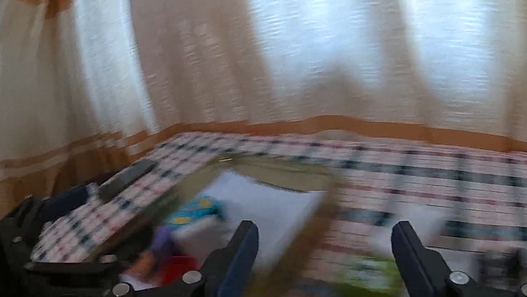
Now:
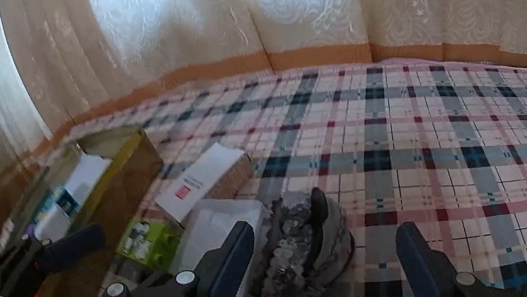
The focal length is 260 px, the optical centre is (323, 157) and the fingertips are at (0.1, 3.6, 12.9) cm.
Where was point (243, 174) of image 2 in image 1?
[439, 231]
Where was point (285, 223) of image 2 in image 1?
[489, 268]
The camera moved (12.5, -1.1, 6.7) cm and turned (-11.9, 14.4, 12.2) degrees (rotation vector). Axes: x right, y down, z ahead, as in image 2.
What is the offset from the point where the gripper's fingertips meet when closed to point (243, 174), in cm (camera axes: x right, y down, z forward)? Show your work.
In image 1: (439, 231)
Lens distortion: too large to triangulate
Depth ~ 20.0 cm
Right of the camera ~ -6.4 cm
Down from the camera ~ 1.4 cm
Offset = (right, down, depth) - fingertips = (-6.4, 1.4, 20.0) - (0.1, 3.6, 12.9) = (-6.5, -2.2, 7.1) cm
Between the fingers? no
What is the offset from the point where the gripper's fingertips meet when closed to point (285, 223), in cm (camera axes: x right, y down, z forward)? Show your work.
In image 1: (489, 268)
Lens distortion: too large to triangulate
Depth ~ 14.0 cm
Right of the camera ~ -2.2 cm
Down from the camera ~ 3.7 cm
Offset = (right, down, depth) - fingertips = (-2.2, 3.7, 14.0) - (0.1, 3.6, 12.9) = (-2.3, 0.1, 1.1) cm
Between the fingers? maybe
